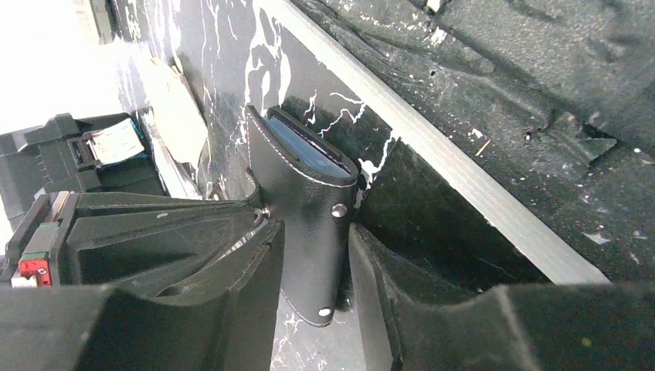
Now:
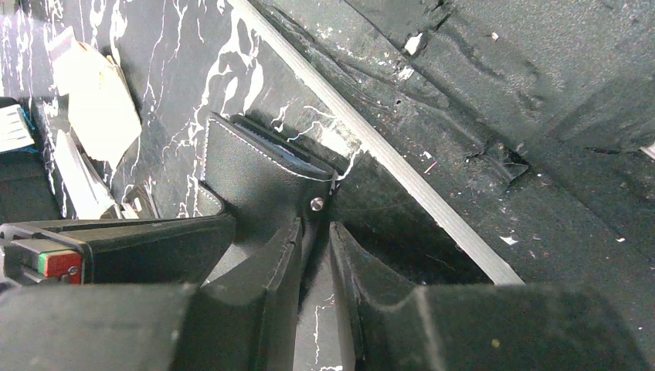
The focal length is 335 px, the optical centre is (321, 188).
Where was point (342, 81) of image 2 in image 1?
[369, 58]
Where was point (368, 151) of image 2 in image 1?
[400, 139]
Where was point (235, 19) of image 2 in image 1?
[256, 10]
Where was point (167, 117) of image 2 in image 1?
[224, 118]
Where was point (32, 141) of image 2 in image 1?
[142, 148]
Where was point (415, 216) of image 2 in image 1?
[460, 212]
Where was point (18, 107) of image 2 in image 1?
[129, 120]
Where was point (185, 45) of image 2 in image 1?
[224, 45]
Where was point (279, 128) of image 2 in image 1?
[312, 120]
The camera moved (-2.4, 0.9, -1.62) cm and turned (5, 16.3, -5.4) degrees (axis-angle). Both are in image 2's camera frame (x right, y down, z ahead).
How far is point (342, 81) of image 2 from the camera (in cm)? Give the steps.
In image 1: (369, 58)
Lens distortion: small
Corrected for the turn = (369, 58) rotated by (-5, -16.3, 5.4) degrees = (283, 92)
Disparity in x = 283 - 342 = -59 px
Pixels from centre = 283 - 321 = -38 px
Depth = (focal length × move right - pixels from centre × move ahead) / disparity = (335 × (-2.4) - (-38) × (-1.62)) / (-59) = (-804 - 61.56) / (-59) = -865.56 / (-59) = 14.7 cm
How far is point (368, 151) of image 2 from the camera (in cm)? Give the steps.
In image 1: (400, 139)
Lens distortion: small
Corrected for the turn = (400, 139) rotated by (-5, -16.3, 5.4) degrees = (306, 173)
Disparity in x = 306 - 368 = -62 px
Pixels from centre = 306 - 321 = -15 px
Depth = (focal length × move right - pixels from centre × move ahead) / disparity = (335 × (-2.4) - (-15) × (-1.62)) / (-62) = (-804 - 24.3) / (-62) = -828.3 / (-62) = 13.4 cm
